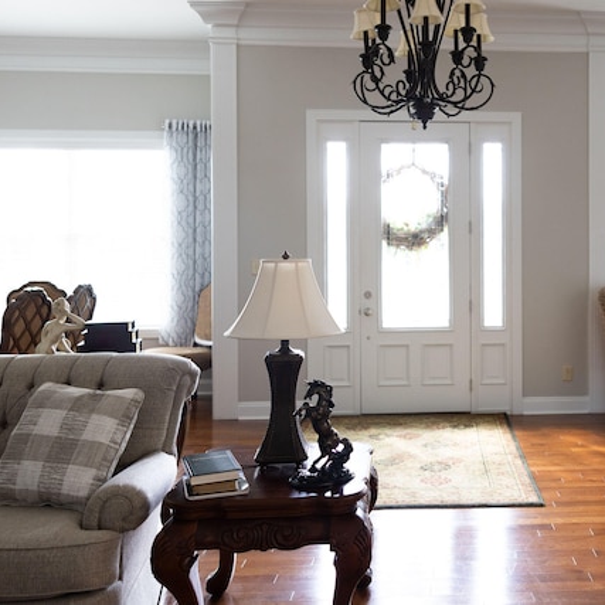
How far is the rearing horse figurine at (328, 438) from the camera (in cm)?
221.5
